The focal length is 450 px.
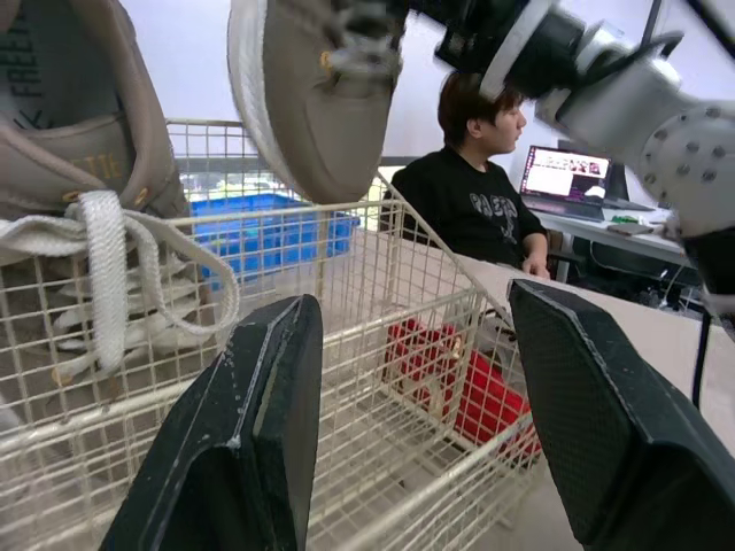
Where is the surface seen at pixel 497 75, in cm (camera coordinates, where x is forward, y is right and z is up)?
(23.9, 6.8, 10.4)

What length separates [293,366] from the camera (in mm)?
69

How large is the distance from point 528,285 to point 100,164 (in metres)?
0.177

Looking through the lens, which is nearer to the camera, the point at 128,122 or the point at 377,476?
the point at 128,122

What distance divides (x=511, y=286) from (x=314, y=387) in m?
0.052

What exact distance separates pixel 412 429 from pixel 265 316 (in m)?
0.298

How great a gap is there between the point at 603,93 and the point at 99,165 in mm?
243

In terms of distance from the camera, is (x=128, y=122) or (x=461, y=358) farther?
(x=461, y=358)

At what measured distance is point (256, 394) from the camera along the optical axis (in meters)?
0.063

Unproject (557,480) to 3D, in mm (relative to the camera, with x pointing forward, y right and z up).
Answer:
(78, 32, -36)

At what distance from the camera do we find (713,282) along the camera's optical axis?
23.3cm

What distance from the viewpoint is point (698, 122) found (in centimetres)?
21.9

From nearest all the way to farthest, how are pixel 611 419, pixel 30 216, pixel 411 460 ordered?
1. pixel 611 419
2. pixel 30 216
3. pixel 411 460

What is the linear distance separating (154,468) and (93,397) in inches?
7.64

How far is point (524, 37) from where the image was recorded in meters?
0.226

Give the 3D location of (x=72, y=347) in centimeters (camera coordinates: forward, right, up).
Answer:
(20.3, -13.3, -3.3)

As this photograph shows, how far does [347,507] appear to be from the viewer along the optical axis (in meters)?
0.278

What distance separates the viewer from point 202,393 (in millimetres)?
64

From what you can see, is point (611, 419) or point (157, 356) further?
point (157, 356)

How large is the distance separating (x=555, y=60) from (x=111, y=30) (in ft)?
0.667

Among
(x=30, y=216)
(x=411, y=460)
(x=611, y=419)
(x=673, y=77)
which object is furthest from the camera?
(x=411, y=460)

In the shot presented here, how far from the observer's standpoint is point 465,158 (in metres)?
1.105

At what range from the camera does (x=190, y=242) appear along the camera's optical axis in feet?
0.681
